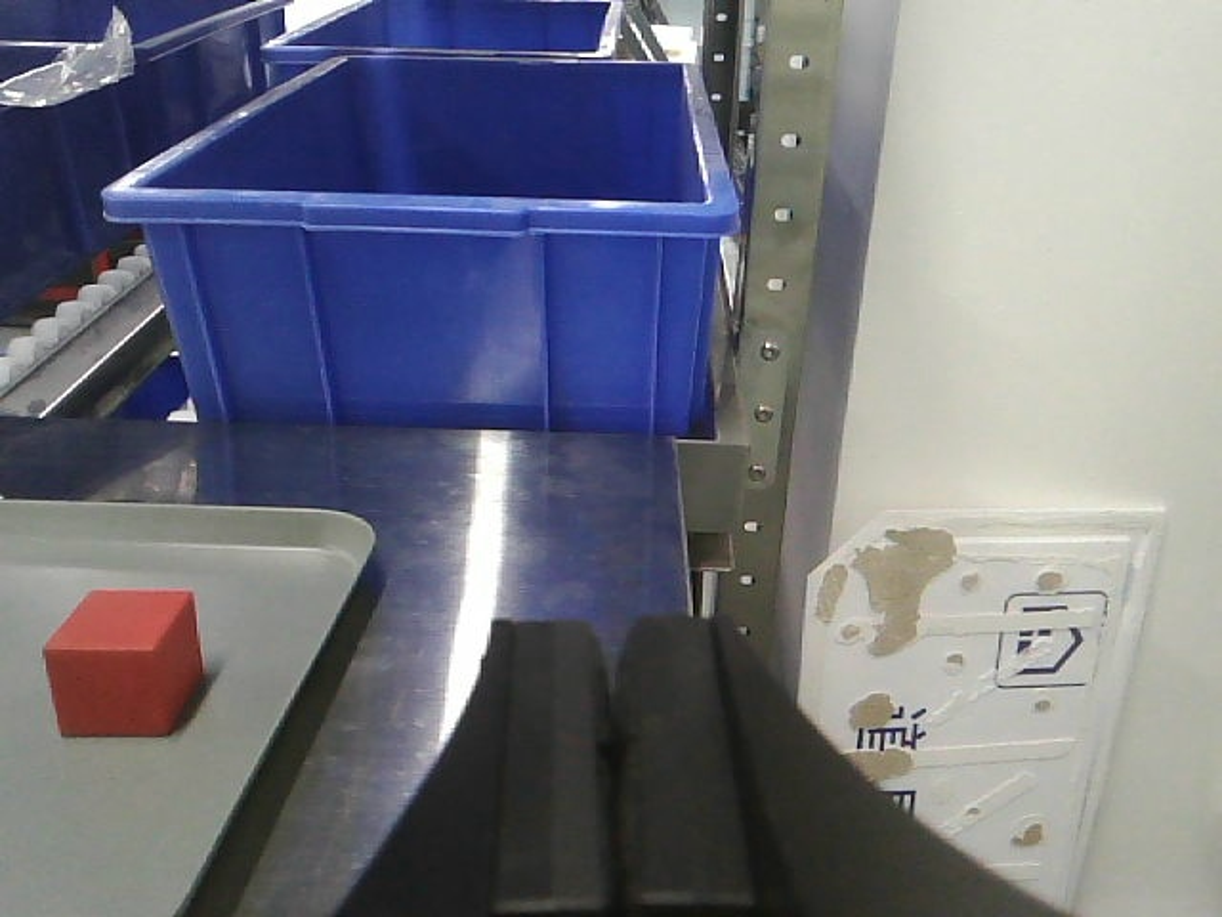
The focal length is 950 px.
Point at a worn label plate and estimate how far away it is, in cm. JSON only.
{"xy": [974, 669], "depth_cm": 83.9}
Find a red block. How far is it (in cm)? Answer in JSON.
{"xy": [126, 661], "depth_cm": 29.4}
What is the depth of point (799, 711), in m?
0.093
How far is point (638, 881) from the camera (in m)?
0.072
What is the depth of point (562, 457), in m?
0.524
